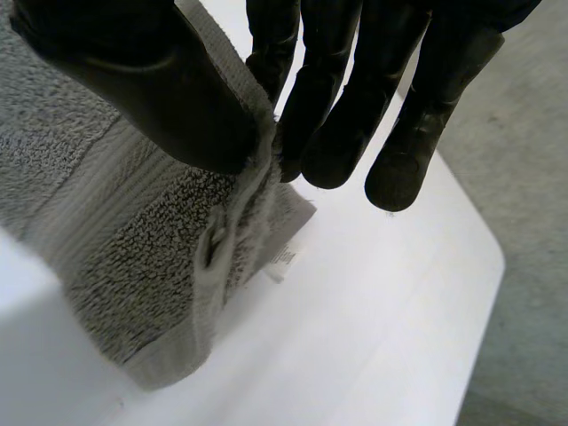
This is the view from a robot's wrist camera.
How far is the spot at pixel (173, 405) from me, looking through this camera in cm? Just the number.
Answer:
22.2
Could you tell me how far apart the spot at pixel (551, 376) and the spot at pixel (22, 308) really are in cm? Just the number.
Answer:
89.8
I'd like the distance from the camera to the spot at pixel (516, 79). In cm, please. Just the number.
Answer:
55.6
Is it more than 50 cm from the camera to the spot at pixel (22, 308)? Write 1 for yes and 0 for no.
Answer:
0
Order the spot at pixel (211, 386) and the spot at pixel (511, 131) by distance to the camera: which is closest?
Answer:
spot at pixel (211, 386)
Is the spot at pixel (369, 413) more distant from the camera than 56 cm? Write 1 for yes and 0 for no.
Answer:
0
Is the separation between the spot at pixel (551, 376) and the camera under 100 cm? Write 1 for yes and 0 for no.
Answer:
1
